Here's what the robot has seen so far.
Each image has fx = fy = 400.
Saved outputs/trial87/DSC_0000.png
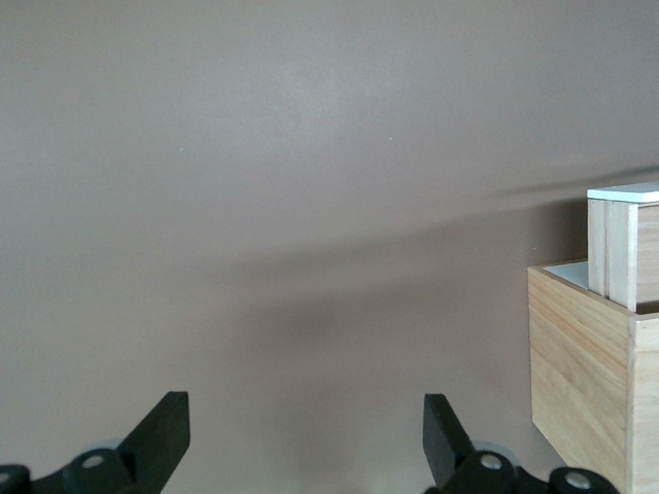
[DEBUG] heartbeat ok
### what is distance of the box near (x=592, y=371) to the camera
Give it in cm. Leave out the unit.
43.9

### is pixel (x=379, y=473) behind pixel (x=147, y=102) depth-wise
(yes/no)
yes

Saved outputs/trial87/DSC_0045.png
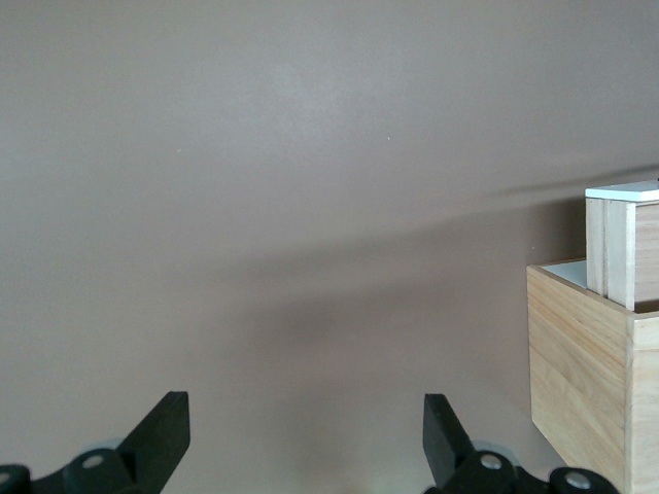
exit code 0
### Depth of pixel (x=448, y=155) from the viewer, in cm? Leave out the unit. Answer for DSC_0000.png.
52.9

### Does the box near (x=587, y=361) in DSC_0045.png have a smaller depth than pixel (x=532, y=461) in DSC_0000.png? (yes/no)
yes

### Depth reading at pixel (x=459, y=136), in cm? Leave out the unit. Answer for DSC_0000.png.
52.4

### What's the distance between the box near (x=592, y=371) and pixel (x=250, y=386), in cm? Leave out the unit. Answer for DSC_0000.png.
44.7

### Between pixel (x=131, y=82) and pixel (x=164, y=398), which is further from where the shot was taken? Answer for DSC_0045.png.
pixel (x=131, y=82)

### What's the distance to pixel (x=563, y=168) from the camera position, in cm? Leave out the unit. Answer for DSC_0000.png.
53.7

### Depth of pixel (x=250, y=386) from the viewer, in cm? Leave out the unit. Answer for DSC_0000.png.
59.8

